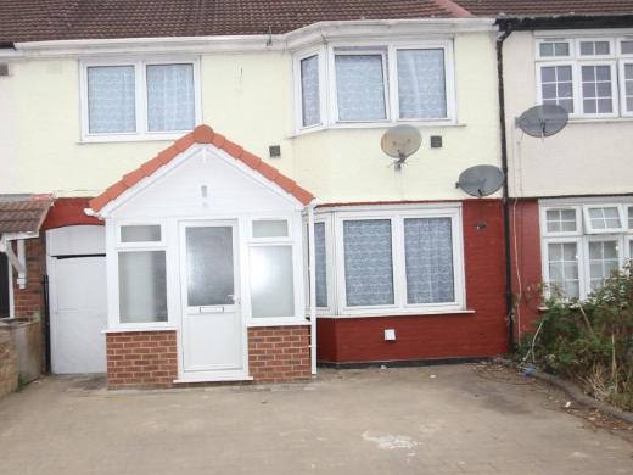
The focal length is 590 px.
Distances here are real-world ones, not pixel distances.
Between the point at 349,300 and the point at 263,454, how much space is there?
4.40 metres

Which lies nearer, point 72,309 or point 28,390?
point 28,390

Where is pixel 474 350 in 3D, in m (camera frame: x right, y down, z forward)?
(2.42, 1.79, 9.54)

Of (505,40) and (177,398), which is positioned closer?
(177,398)

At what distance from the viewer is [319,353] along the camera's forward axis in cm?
922

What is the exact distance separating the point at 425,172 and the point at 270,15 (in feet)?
13.3

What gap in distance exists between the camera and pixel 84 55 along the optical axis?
940 cm

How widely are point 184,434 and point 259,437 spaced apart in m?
0.77

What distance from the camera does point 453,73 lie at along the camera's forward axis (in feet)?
32.6

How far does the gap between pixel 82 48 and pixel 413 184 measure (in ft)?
18.9

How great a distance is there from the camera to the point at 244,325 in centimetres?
776

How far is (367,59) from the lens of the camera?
9763mm

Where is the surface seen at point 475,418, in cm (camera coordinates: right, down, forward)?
(162, 190, 630)

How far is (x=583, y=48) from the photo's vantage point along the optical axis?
411 inches

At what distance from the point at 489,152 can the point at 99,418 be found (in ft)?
23.6

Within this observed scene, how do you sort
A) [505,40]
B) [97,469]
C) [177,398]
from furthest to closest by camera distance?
1. [505,40]
2. [177,398]
3. [97,469]

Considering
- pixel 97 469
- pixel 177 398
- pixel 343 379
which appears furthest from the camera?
pixel 343 379

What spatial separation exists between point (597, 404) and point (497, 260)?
3.48m

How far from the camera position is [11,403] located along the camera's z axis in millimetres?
6876

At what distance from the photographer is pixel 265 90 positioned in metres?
9.82

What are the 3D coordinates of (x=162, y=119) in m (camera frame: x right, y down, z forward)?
(-2.60, -1.95, 9.63)

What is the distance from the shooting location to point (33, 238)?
8855 mm

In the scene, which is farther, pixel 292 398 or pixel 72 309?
pixel 72 309
